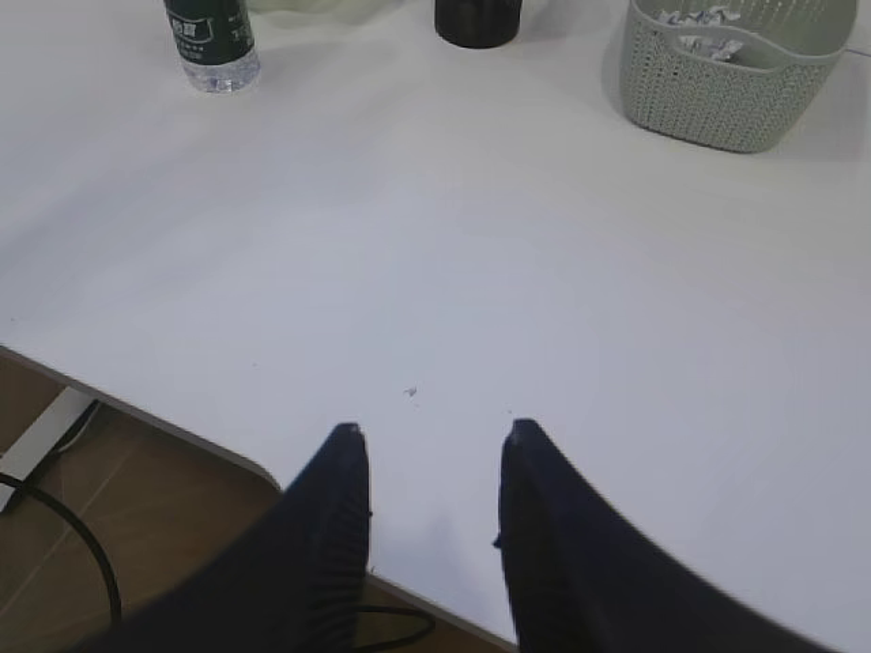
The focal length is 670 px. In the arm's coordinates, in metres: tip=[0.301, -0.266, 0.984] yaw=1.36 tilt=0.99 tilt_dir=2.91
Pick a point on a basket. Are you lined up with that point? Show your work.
Basket: pixel (730, 76)
Spot straight below the gripper: (413, 614)
Offset right in the picture ~ 0.218 m
Offset up in the picture ~ 0.329 m
Picture right, in the arm's axes = (cos(yaw), sin(yaw)) = (cos(1.36), sin(1.36)) = (0.209, 0.978)
Picture up, in the arm's axes = (-sin(yaw), cos(yaw)) = (-0.978, 0.209)
Move = offset right * picture right + offset up * picture up = 0.218 * (0.209, 0.978) + 0.329 * (-0.978, 0.209) = (-0.276, 0.282) m
Target = tip + move = (0.301, -0.266) + (-0.276, 0.282) = (0.025, 0.016) m
Distance to move = sqrt((-0.276)**2 + 0.282**2) = 0.395 m
Lined up (within 0.02 m)? 0.395 >= 0.02, so no
